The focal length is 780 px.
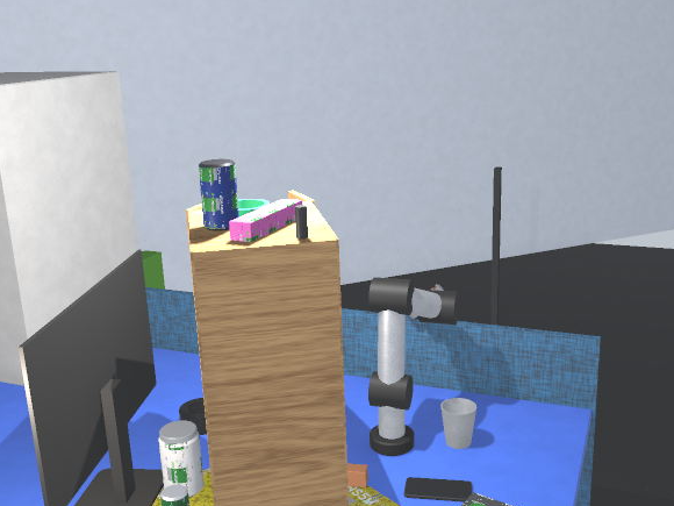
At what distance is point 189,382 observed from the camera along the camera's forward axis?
2296 mm

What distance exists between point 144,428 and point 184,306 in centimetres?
50.5

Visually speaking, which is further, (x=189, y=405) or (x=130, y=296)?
(x=189, y=405)

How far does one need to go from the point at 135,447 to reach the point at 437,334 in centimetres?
84.6

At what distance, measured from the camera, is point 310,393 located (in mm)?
1408

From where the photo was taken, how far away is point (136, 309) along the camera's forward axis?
6.037 ft

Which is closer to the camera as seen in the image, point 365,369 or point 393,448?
point 393,448

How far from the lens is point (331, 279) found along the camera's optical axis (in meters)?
1.355

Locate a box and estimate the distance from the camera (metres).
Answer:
[263,220], 1.370 metres

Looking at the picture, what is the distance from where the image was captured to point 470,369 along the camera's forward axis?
84.36 inches

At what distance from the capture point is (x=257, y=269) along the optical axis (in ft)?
4.346

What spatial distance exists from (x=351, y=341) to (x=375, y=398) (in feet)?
1.409

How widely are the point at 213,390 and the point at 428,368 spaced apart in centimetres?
95.1

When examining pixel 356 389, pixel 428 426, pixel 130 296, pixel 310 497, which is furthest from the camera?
pixel 356 389

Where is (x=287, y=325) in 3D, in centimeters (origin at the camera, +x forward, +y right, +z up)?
(136.3, -8.6, -12.6)

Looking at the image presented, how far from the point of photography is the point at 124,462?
1700 mm

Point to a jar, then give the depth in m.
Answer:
(181, 456), 1.699 m

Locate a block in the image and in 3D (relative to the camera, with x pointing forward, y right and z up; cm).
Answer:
[357, 475], at (173.8, 4.5, -49.5)

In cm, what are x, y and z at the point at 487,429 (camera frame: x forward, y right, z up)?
(196.5, 38.1, -44.7)

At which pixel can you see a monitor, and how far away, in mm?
(93, 401), 1605 mm

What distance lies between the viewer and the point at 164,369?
7.835ft
